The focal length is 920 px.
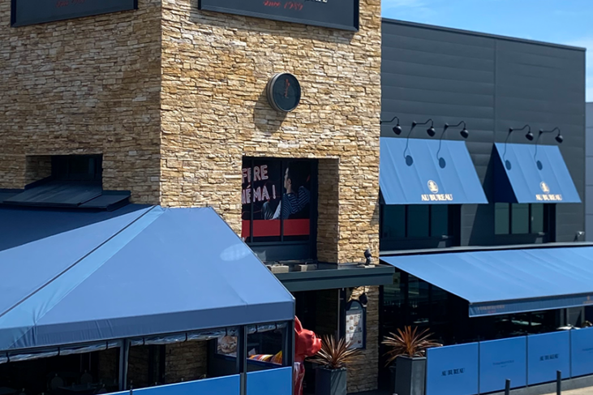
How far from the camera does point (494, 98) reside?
25707 millimetres

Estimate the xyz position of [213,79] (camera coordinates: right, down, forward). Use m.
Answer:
(-1.65, -2.35, 18.47)

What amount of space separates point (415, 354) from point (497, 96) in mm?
9555

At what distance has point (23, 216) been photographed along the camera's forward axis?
61.3ft

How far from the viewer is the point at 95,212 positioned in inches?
704

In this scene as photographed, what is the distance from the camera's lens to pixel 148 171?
17.9 m

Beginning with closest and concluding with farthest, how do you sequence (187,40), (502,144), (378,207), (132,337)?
(132,337), (187,40), (378,207), (502,144)

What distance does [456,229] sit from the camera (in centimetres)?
2462

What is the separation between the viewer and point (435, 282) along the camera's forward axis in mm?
21000

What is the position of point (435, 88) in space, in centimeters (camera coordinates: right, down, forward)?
(365, -286, 2415)

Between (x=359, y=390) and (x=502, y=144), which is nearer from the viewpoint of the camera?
(x=359, y=390)

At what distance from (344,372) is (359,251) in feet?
13.7

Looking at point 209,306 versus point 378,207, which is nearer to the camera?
point 209,306

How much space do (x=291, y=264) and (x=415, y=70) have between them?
6.64 m

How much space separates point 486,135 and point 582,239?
575cm

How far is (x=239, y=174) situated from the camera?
62.0 ft

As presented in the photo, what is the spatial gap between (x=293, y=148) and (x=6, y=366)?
730 cm

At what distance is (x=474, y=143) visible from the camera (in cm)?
2511

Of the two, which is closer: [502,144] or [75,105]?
[75,105]

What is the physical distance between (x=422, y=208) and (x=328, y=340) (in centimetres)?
688

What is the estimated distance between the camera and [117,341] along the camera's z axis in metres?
14.5

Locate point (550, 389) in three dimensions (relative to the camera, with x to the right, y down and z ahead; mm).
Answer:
(6021, 4558, 21506)

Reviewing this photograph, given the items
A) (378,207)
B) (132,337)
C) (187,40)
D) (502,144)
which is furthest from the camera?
(502,144)
